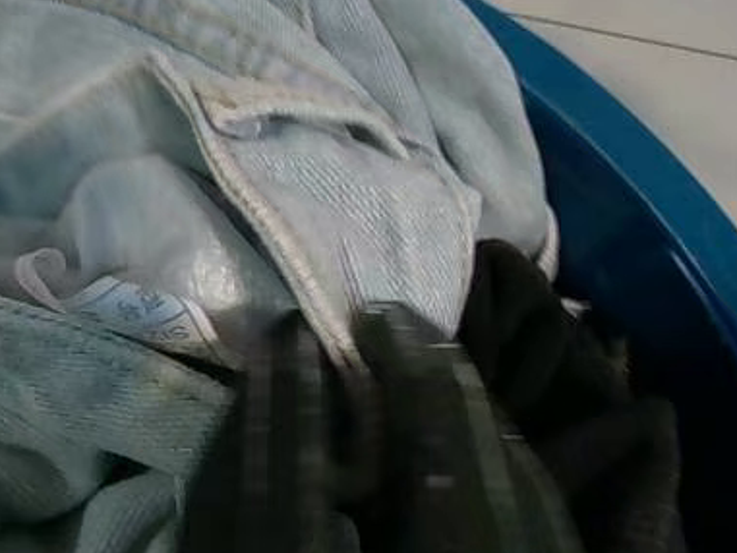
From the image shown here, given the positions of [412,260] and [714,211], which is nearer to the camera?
[412,260]

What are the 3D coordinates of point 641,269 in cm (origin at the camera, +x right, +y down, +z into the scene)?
(5.4, -0.2, 16.6)

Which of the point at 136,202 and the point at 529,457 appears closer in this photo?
the point at 529,457

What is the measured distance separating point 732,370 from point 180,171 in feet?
0.351

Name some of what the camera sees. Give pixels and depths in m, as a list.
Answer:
- small white care tag (120, 298): 0.106 m

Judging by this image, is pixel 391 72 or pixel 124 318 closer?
pixel 124 318

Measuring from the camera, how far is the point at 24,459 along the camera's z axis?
114 mm

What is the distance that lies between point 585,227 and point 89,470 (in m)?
0.112

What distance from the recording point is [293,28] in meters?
0.135

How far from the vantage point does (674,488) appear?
104mm

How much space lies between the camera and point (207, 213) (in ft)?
0.365

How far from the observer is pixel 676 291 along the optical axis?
160 millimetres

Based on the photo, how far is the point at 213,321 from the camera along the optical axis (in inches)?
4.12

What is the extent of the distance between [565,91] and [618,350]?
0.177 feet

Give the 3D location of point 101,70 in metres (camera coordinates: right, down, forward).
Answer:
(-0.045, -0.035, 0.127)

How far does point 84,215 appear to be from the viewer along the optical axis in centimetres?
11.6

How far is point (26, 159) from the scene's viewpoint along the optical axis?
131 millimetres

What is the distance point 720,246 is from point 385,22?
7.7 cm
